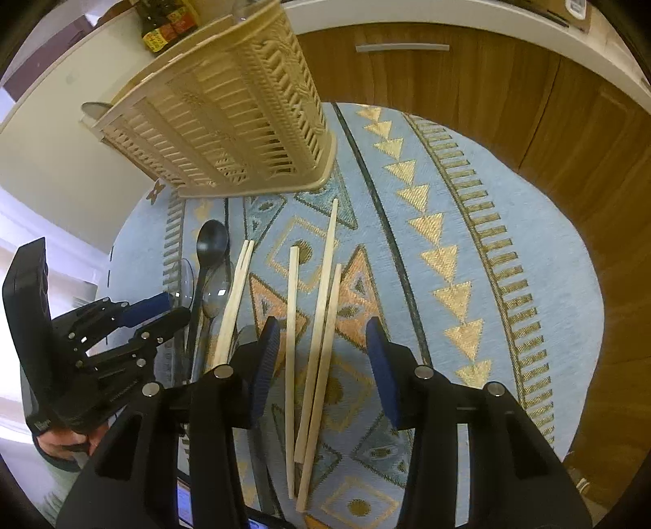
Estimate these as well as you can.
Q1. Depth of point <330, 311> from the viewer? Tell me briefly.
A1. Measured from the camera, point <330, 311> is 16.8 centimeters away.

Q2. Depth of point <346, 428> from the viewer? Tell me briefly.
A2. Measured from the camera, point <346, 428> is 14.1 centimeters away.

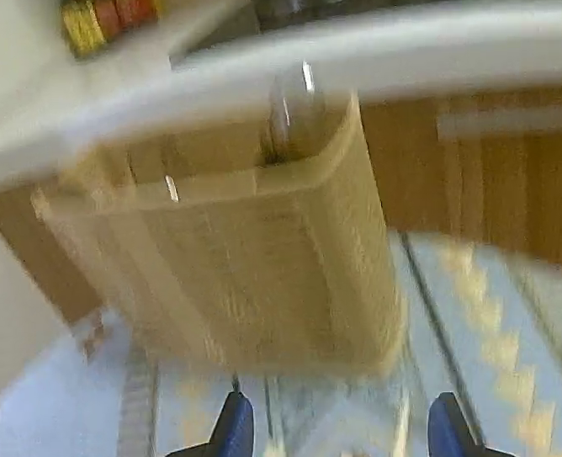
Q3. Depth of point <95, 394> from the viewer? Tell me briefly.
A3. Measured from the camera, point <95, 394> is 35.9 centimeters away.

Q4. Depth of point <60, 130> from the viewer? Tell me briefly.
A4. Measured from the camera, point <60, 130> is 54.9 centimeters away.

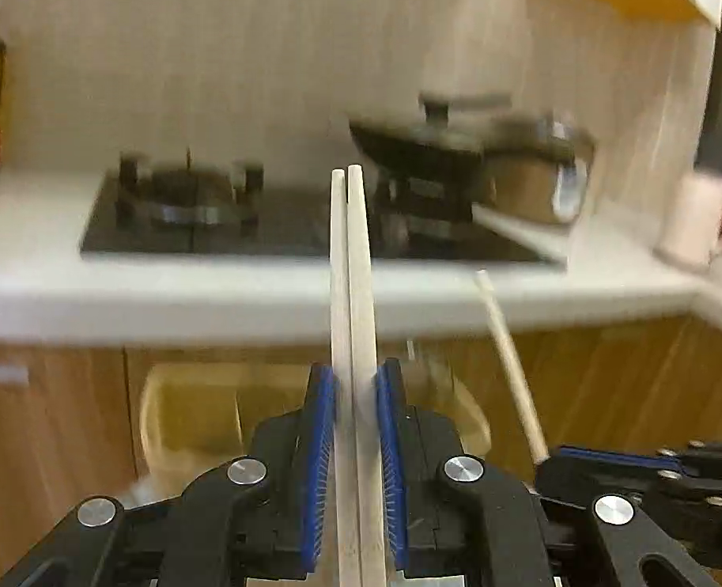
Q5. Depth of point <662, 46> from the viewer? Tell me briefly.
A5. Measured from the camera, point <662, 46> is 115.3 centimeters away.

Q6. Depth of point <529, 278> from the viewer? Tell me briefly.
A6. Measured from the camera, point <529, 278> is 67.1 centimeters away.

